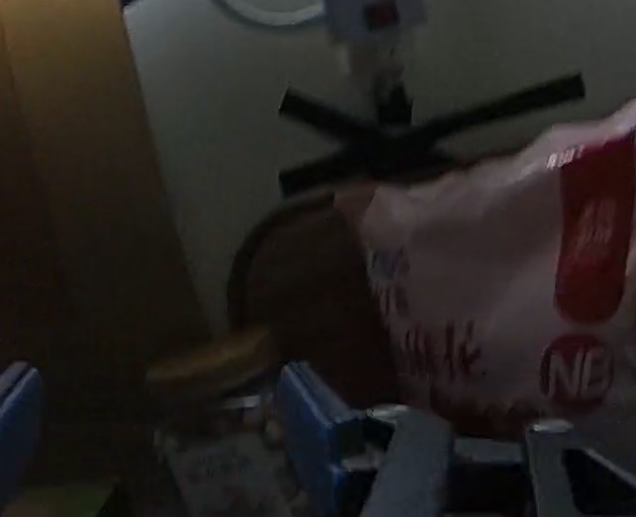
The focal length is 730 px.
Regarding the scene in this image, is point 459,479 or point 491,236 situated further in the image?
point 491,236

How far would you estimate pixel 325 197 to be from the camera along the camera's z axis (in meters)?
0.512

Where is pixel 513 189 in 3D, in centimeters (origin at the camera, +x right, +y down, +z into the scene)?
(10.6, -3.5, 38.7)

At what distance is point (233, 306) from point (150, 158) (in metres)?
0.121

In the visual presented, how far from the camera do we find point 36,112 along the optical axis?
494 millimetres

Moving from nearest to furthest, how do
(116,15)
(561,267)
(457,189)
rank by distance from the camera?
(561,267), (457,189), (116,15)

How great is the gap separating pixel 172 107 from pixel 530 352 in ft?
0.979

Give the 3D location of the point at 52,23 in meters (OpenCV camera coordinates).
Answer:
(-0.187, -0.170, 0.486)

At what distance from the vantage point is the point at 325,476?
0.318 ft

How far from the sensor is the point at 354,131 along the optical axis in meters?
0.511

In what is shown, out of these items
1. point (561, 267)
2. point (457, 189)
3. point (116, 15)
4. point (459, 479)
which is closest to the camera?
point (459, 479)

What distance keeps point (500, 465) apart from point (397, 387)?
43.1 cm

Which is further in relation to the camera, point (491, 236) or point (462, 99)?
point (462, 99)

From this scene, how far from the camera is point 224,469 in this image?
0.441m

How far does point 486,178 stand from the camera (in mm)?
400

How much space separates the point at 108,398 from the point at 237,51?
277mm

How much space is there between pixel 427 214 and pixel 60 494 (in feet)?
0.989

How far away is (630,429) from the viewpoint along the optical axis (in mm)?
354

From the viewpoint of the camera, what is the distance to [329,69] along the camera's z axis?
1.658 feet

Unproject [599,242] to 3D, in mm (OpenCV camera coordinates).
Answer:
(145, -6, 358)

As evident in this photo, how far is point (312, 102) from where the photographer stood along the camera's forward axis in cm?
51.0

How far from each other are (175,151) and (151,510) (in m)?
0.280

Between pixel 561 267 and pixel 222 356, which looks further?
pixel 222 356
